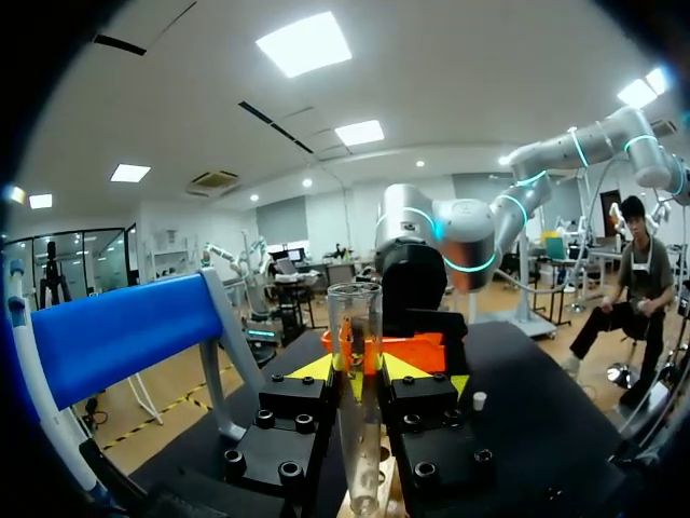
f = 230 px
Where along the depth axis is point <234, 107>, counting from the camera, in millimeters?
I'd say 1644 mm.
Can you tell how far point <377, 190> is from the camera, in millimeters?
Roughly 5070 mm from the viewpoint.
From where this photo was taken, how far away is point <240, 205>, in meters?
5.208 m, roughly.
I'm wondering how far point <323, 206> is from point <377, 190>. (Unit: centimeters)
It's about 138.3 cm.
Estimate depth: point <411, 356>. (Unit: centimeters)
It's 42.3 cm away.
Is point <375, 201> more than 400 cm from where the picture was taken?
yes
